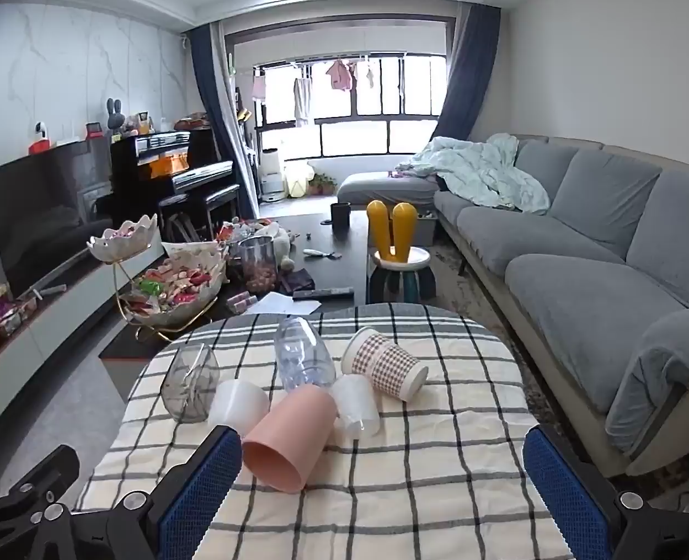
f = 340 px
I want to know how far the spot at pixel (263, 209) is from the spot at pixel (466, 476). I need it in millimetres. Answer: 4153 millimetres
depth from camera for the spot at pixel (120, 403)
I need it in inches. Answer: 43.6 inches
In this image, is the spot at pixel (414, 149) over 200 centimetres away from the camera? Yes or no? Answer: yes
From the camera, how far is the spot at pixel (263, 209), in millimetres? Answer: 4127 millimetres
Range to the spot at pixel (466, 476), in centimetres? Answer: 28.3 centimetres
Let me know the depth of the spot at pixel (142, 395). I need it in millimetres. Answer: 434 millimetres
